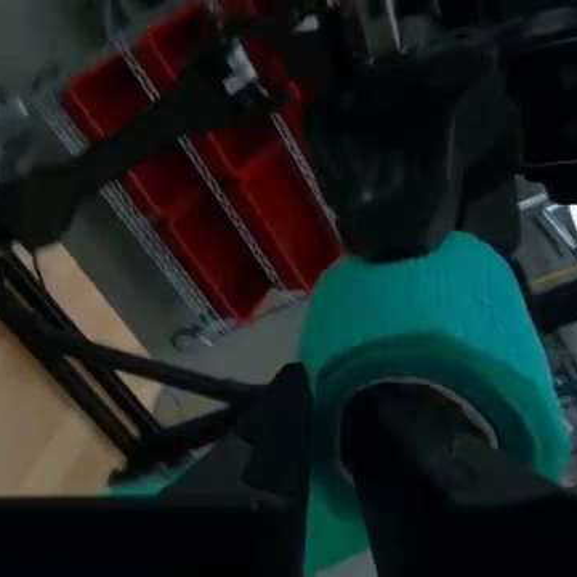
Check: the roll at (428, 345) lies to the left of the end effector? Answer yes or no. no
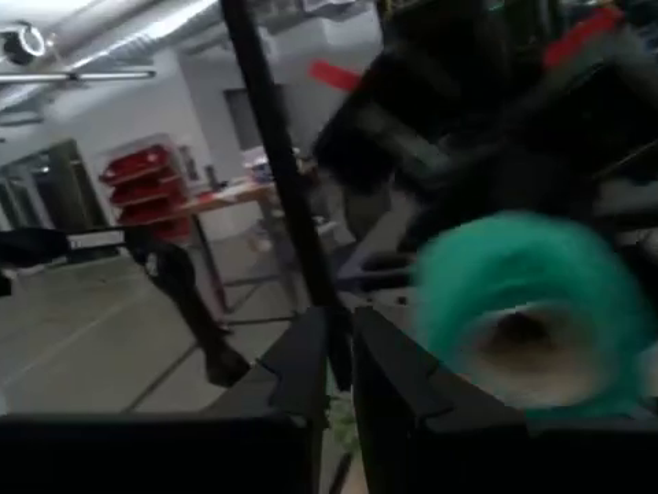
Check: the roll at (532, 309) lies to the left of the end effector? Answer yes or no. no
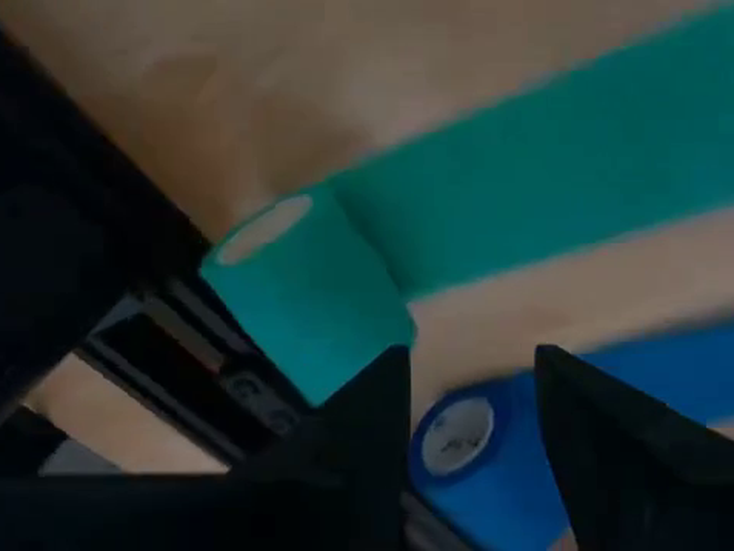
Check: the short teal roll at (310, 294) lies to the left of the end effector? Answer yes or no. yes
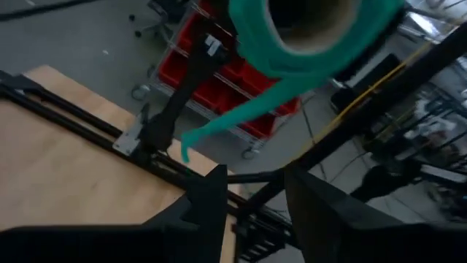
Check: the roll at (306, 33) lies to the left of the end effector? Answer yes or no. no
